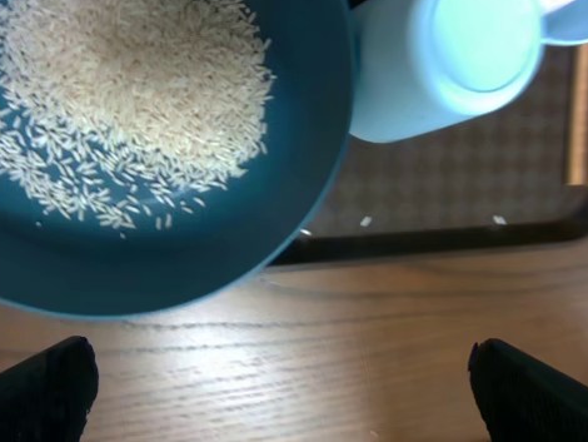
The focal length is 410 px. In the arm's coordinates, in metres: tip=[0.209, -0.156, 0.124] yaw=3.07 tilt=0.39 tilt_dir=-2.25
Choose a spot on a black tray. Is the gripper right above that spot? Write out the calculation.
Black tray: pixel (587, 204)
Going straight down, the gripper lands at: (236, 270)
Error right in the image ≈ 0.243 m
Error up in the image ≈ 0.020 m
Image right, in the arm's axes = (cos(yaw), sin(yaw)) = (cos(3.07), sin(3.07)) = (-0.997, 0.072)
Image up, in the arm's axes = (-sin(yaw), cos(yaw)) = (-0.072, -0.997)
Move = error right × image right + error up × image up = 0.243 × (-0.997, 0.072) + 0.020 × (-0.072, -0.997) = (-0.244, -0.002) m
New position = tip + move = (0.209, -0.156) + (-0.244, -0.002) = (-0.035, -0.158) m
Length of the move = √((-0.244)² + (-0.002)²) = 0.244 m
Lined up (within 0.02 m)? 0.244 ≥ 0.02, so no
